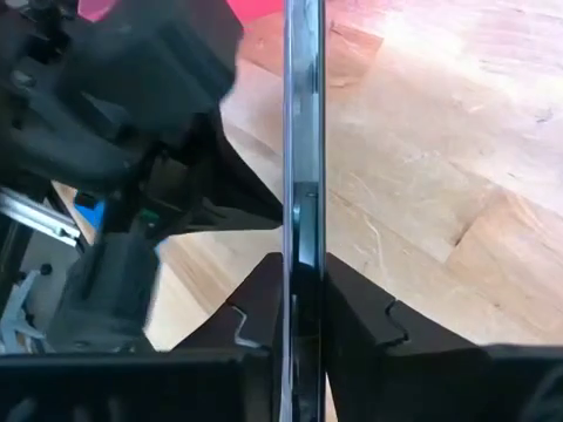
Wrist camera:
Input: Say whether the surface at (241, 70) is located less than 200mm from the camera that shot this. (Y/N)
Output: N
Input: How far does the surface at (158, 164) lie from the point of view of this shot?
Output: 154mm
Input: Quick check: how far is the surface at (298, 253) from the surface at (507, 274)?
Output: 122mm
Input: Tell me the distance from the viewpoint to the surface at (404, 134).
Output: 201mm
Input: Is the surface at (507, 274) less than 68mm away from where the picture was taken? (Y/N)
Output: N
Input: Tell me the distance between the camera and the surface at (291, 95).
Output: 92mm
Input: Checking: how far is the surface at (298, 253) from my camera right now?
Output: 90mm
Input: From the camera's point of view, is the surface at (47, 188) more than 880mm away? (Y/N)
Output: N
